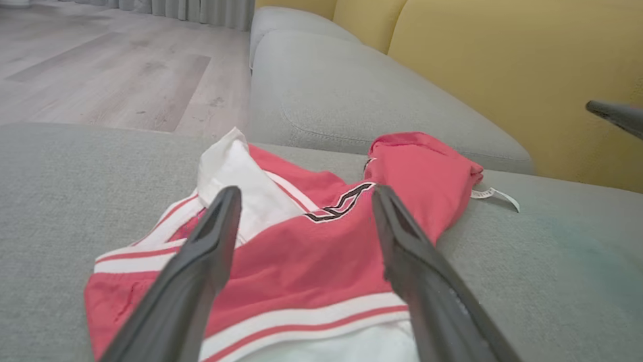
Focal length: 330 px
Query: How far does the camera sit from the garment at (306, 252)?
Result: 7.8 inches
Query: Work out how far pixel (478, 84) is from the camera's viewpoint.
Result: 37.3 inches
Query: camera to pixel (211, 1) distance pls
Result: 122.2 inches
